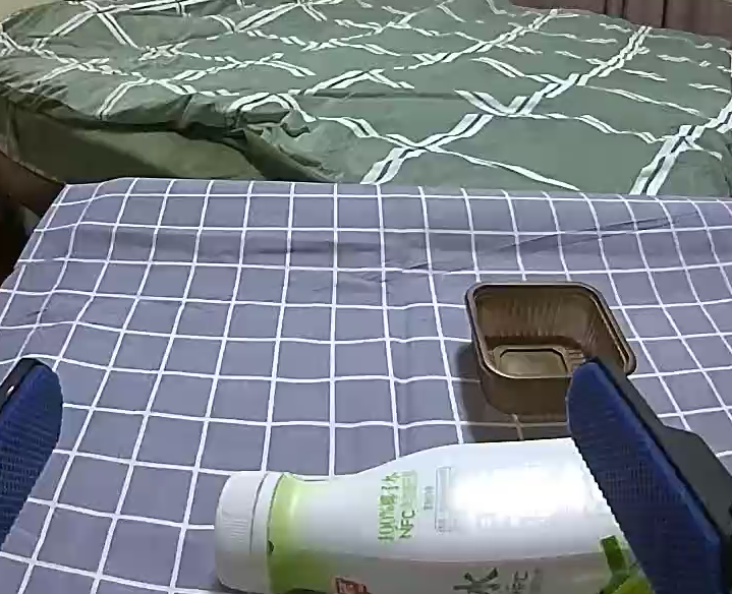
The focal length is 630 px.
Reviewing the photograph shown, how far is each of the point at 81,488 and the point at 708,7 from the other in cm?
305.4

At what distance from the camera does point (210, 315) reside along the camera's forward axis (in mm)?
315

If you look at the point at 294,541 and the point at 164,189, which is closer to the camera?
the point at 294,541

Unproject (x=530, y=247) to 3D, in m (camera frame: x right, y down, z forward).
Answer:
(0.097, -0.027, 0.361)

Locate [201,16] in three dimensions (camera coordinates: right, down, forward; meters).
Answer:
(-0.507, -0.863, 1.757)

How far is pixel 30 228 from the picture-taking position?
163.0 cm

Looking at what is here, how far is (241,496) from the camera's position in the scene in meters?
0.181

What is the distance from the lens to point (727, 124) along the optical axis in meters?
1.098

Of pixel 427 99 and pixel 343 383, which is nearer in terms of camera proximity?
pixel 343 383

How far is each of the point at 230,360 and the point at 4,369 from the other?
0.379ft

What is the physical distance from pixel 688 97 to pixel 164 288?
1.321 m

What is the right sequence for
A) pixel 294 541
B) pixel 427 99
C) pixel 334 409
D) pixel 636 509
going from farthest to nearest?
1. pixel 427 99
2. pixel 334 409
3. pixel 294 541
4. pixel 636 509

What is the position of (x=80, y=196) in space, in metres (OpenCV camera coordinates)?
(-0.189, -0.063, 0.382)

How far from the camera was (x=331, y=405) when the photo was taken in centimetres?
27.0

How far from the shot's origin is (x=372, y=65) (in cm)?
135.7

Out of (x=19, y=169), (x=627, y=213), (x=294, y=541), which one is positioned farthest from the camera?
(x=19, y=169)

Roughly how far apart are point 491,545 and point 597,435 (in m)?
0.073

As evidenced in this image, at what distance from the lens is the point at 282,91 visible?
1.181 meters

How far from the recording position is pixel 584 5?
2.713 metres

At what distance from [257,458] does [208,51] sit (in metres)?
1.469

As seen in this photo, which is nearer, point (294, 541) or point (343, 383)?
point (294, 541)

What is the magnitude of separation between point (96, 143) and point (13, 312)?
97.6 cm

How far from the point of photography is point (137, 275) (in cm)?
33.7
